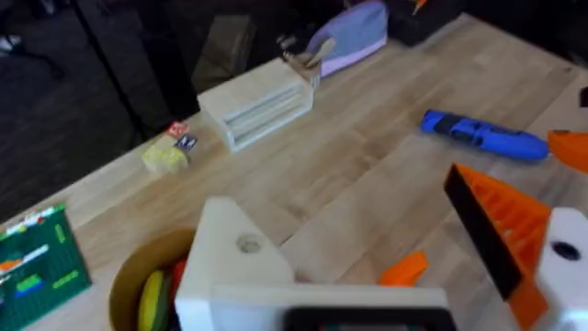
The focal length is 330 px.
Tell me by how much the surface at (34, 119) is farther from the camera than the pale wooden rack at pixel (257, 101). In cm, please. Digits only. 128.7
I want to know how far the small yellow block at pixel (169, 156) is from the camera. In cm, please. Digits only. 58.5
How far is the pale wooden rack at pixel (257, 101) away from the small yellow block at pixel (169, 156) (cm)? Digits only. 19.2
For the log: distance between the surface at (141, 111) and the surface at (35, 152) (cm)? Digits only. 57.4
